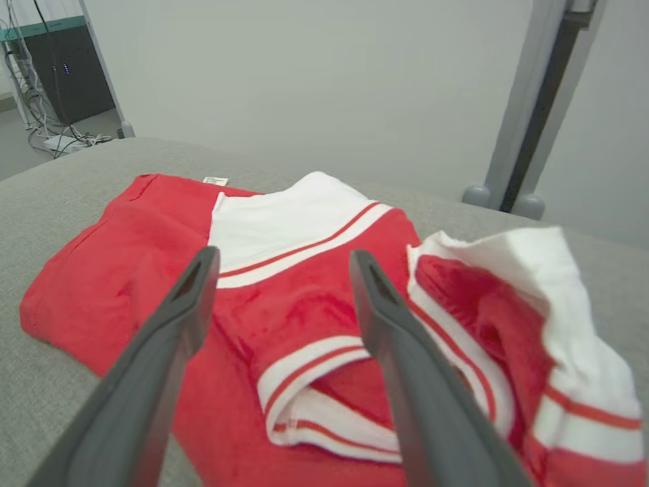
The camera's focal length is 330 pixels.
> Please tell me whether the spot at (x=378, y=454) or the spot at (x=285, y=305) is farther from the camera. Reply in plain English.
In terms of distance to the camera, between the spot at (x=378, y=454) and the spot at (x=285, y=305) the larger belongs to the spot at (x=285, y=305).
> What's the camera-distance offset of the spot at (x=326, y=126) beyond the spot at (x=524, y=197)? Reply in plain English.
The spot at (x=326, y=126) is farther from the camera than the spot at (x=524, y=197) by 0.090 metres.
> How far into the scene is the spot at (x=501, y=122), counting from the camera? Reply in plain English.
The estimated depth of the spot at (x=501, y=122) from the camera is 0.507 metres.
